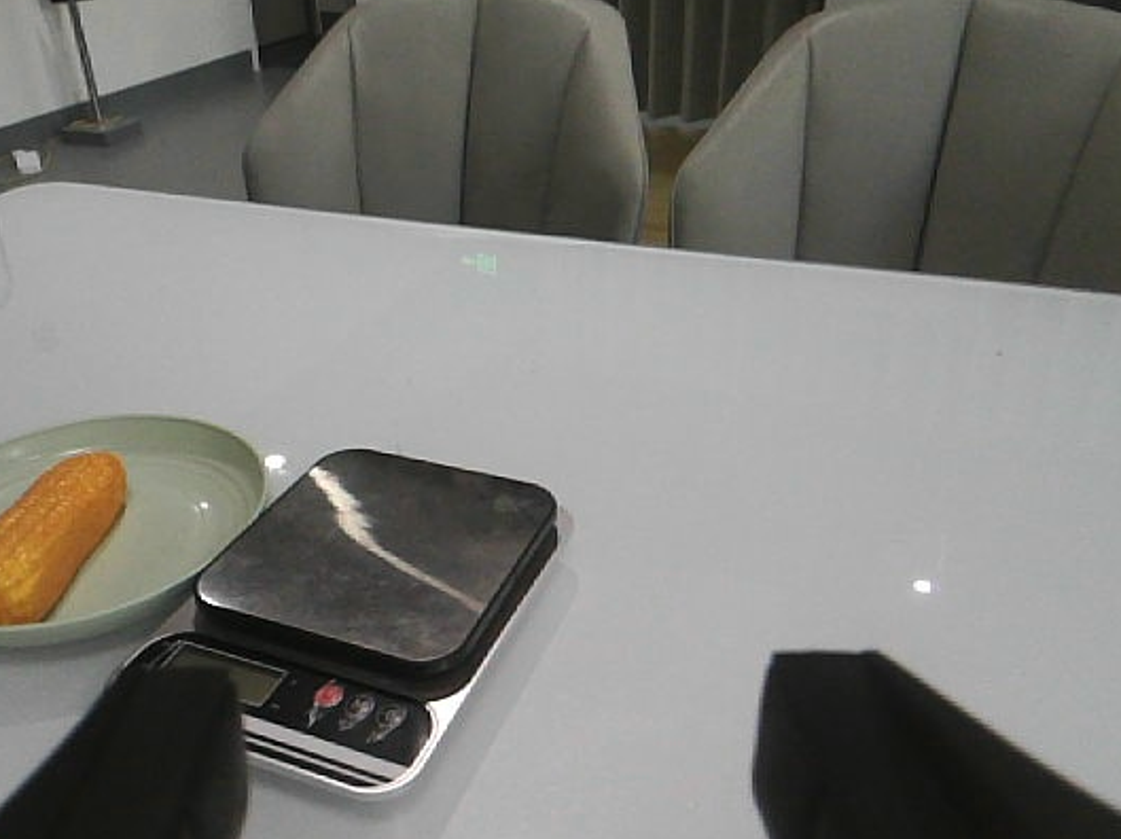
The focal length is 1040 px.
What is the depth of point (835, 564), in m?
0.528
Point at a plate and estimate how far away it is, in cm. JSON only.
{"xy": [198, 479], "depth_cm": 60.3}
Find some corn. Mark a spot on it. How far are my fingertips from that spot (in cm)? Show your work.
Where the fingertips would meet: pixel (503, 736), depth ≈ 11.7 cm
Corn: pixel (20, 568), depth ≈ 48.9 cm
Ahead = object depth − fingertip depth = 48.9 − 11.7 = 37.2 cm
Right of the fingertips ≈ -21.6 cm
Down from the fingertips ≈ 2.4 cm
Distance = √(ahead² + right² + down²) = √(37.2² + (-21.6)² + 2.4²) = 43.1 cm
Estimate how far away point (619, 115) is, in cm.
112.7
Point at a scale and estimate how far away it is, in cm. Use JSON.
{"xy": [352, 613], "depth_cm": 45.1}
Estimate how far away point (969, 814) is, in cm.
8.4
